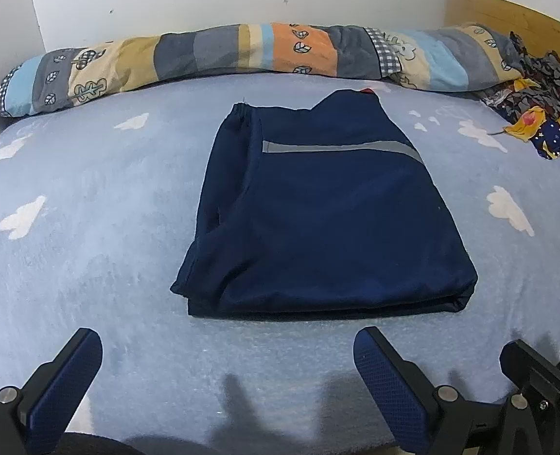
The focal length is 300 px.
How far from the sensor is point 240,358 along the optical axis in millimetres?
205

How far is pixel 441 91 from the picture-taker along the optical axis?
2.286 feet

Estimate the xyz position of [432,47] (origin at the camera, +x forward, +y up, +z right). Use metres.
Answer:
(0.685, 0.527, 0.476)

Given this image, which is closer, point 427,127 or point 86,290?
point 86,290

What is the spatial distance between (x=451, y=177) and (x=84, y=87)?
856 millimetres

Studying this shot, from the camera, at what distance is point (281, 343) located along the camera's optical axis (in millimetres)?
216

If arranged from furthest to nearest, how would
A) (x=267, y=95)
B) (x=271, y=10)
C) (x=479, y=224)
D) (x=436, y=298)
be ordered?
(x=271, y=10)
(x=267, y=95)
(x=479, y=224)
(x=436, y=298)

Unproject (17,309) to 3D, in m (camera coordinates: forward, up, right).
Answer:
(0.206, -0.082, -0.261)

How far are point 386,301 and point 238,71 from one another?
0.697 m

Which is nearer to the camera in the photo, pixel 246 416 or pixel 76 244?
pixel 246 416

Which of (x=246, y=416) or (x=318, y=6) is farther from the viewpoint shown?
(x=318, y=6)

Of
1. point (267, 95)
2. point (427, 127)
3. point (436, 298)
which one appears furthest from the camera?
point (267, 95)

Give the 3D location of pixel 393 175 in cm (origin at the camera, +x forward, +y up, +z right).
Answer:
(28.5, 5.2, 11.7)

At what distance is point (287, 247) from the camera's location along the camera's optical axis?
231 mm

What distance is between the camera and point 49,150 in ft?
1.492

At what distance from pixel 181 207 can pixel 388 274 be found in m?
0.224

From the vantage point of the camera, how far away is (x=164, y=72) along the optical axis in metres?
0.650

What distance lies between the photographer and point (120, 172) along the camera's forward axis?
374 millimetres

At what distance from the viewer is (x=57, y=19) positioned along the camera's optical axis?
76.9 cm

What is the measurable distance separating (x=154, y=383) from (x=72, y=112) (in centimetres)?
75.6

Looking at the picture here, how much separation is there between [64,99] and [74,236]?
23.91 inches

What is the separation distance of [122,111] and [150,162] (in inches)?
11.47

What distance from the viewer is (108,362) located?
0.189m
